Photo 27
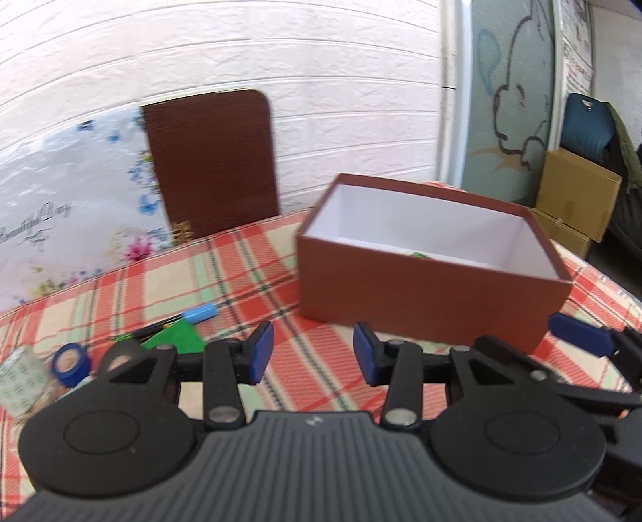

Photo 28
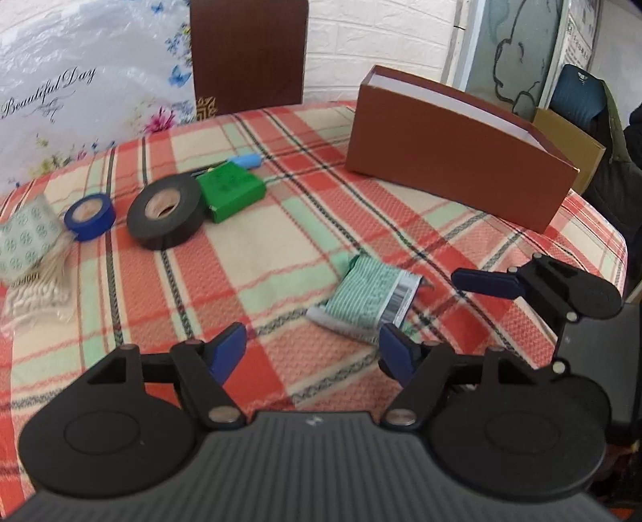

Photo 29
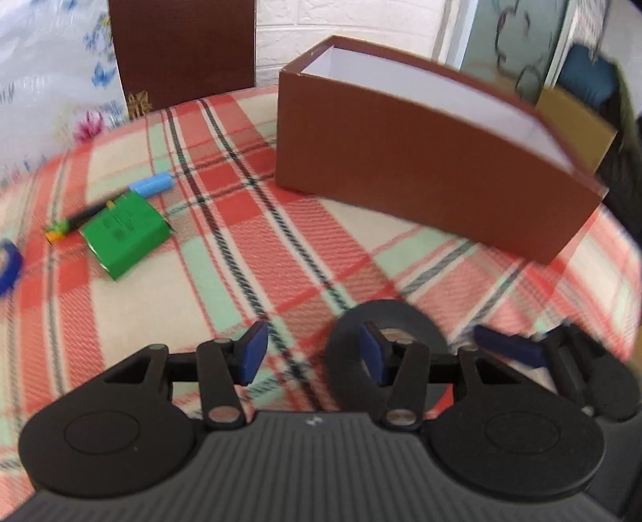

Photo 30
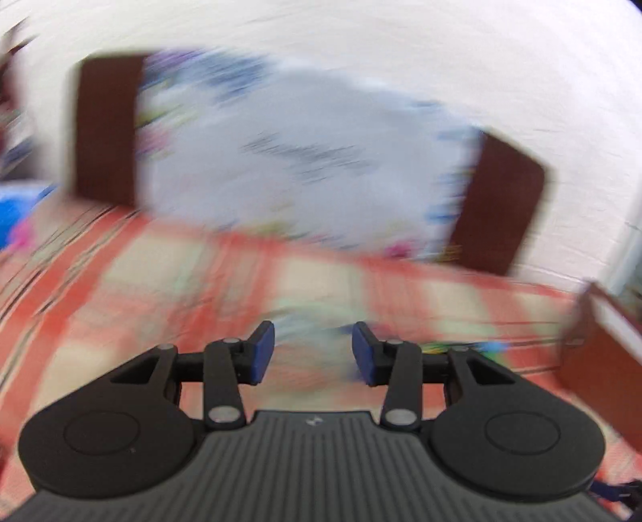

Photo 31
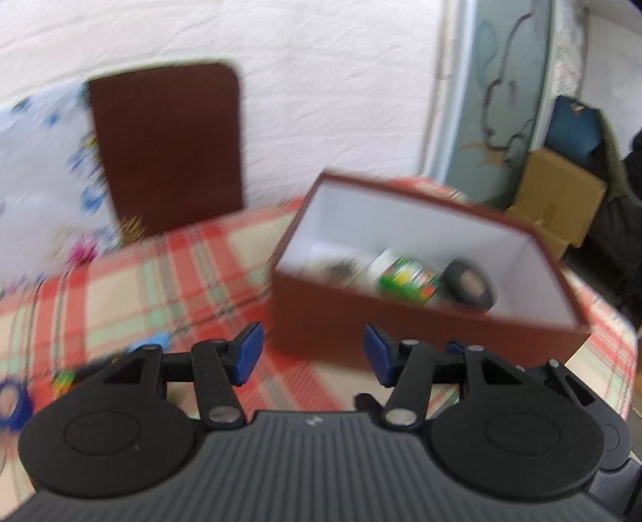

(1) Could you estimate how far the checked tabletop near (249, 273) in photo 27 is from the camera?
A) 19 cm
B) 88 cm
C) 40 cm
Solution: C
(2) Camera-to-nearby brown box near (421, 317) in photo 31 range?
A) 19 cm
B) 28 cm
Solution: A
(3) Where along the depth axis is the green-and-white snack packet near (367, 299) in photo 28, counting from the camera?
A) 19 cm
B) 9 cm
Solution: A
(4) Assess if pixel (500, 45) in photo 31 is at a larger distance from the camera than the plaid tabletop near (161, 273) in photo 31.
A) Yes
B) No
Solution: A
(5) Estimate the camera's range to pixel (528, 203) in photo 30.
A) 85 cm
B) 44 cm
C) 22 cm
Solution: B
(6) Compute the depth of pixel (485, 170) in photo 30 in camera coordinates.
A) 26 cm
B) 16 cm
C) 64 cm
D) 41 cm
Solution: D
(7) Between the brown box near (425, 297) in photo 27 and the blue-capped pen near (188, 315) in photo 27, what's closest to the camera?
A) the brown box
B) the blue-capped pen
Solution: A
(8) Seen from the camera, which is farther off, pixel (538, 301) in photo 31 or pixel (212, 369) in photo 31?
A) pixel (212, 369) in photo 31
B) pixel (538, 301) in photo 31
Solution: B
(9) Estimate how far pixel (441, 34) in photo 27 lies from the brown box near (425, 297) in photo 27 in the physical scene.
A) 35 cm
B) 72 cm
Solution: B
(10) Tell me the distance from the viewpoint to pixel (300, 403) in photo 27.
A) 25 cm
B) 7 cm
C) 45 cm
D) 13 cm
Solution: A
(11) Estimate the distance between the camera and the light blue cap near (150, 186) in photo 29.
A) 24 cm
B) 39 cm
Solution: A
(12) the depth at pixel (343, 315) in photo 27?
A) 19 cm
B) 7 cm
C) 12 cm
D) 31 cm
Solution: D
